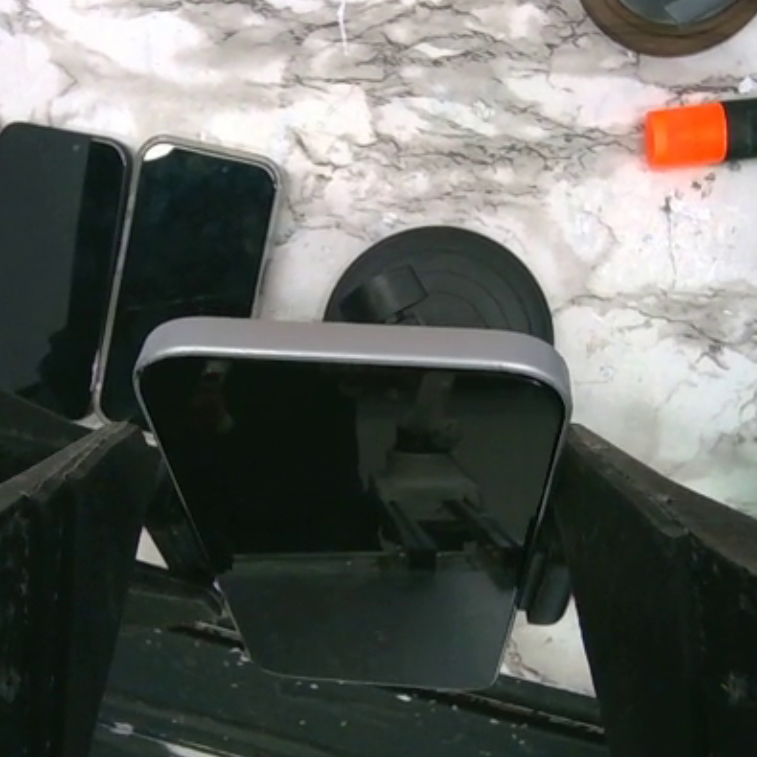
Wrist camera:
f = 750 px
> Would the brown disc remain out ahead of the end effector after it moves 0.1 m forward? Write 1 for yes and 0 for no.
1
> need to line the fingers up with the brown disc, which way, left or right?
Right
> Tell me how much farther the gripper must advance to line up with the phone seen at x=58, y=186. Report lengths in m. Roughly is fine.
Approximately 0.22 m
> how much further does the gripper need to advance to be level with the orange-capped marker seen at x=694, y=135
Report lengths in m. Roughly is fine.
Approximately 0.21 m
